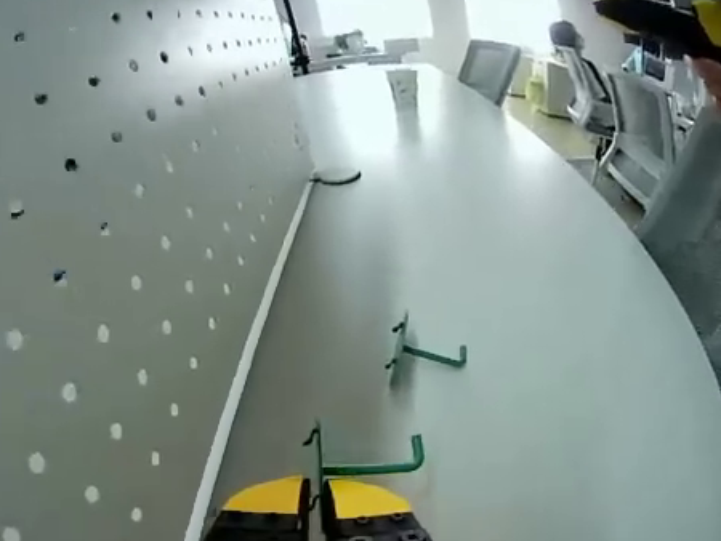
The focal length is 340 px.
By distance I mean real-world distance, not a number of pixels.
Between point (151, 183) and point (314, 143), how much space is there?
17.54 inches

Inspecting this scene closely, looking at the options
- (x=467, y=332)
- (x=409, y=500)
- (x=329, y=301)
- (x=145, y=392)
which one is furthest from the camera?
(x=329, y=301)

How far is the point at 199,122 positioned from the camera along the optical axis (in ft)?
0.503

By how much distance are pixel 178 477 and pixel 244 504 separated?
2.65 inches

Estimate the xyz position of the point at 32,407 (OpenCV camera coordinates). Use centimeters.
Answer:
(-8.8, 3.4, 5.3)

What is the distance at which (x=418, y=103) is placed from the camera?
70.3 cm

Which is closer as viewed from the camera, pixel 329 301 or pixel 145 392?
pixel 145 392

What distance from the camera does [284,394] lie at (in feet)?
0.587

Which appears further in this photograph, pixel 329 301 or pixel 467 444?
pixel 329 301

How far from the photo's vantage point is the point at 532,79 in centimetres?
346.3

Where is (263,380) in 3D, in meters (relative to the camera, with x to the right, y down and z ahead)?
(-0.057, 0.065, 0.188)

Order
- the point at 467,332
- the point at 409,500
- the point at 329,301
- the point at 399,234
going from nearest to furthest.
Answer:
the point at 409,500, the point at 467,332, the point at 329,301, the point at 399,234

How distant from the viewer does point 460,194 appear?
0.339m

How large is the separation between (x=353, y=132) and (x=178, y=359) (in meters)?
0.514

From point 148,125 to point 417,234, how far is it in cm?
22.3

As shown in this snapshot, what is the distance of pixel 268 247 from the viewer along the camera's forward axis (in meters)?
0.247

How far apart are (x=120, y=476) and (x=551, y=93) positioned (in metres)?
4.484

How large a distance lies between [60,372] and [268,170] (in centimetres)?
22.0

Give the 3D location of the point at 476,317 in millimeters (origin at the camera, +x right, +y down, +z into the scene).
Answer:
(76, 29, 210)

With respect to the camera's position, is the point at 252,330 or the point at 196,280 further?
the point at 252,330

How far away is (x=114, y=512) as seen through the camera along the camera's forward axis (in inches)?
2.80

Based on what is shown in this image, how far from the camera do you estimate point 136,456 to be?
0.091 metres

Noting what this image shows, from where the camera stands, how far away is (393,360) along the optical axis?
17.8 cm
